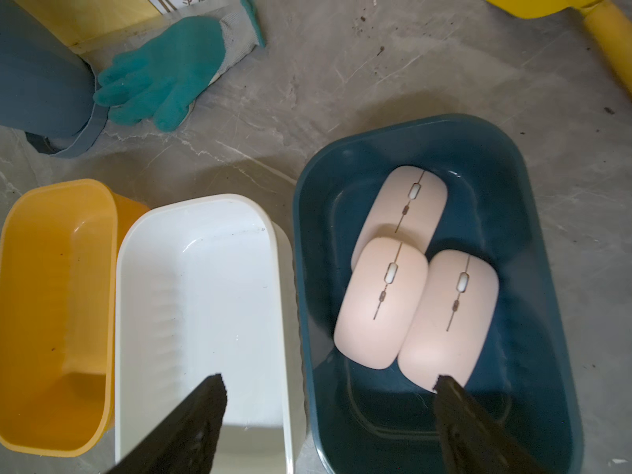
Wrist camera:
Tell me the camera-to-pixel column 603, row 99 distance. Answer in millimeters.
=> 221mm.
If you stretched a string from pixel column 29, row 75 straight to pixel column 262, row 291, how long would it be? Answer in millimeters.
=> Just about 326mm.
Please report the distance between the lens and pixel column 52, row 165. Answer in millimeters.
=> The depth is 385mm.
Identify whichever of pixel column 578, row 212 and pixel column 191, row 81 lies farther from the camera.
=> The more distant is pixel column 191, row 81.
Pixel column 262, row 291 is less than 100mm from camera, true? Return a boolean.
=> False
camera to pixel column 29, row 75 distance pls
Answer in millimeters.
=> The depth is 288mm.
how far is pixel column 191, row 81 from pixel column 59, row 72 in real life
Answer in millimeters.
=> Best guess: 154mm.
